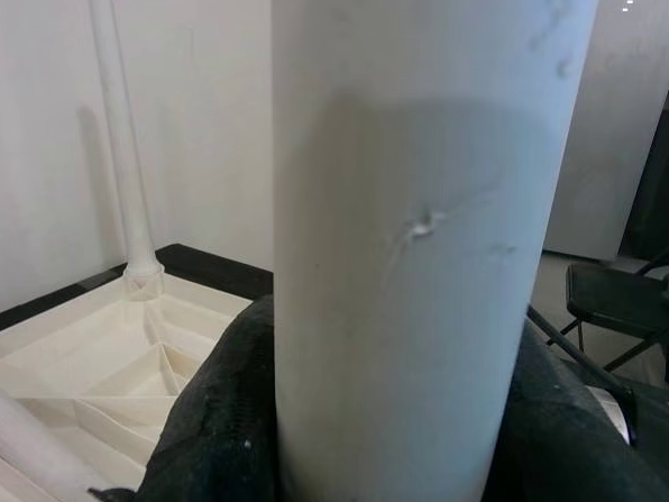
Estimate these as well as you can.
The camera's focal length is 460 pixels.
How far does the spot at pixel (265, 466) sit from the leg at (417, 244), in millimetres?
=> Around 34 mm.
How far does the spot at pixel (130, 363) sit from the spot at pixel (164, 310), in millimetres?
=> Around 131 mm.
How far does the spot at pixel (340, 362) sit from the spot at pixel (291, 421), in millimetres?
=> Around 12 mm.
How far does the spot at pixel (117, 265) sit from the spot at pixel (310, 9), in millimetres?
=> Around 728 mm.
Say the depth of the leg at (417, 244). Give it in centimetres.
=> Around 5.9 cm.
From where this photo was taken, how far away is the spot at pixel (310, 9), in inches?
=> Around 2.1 in.
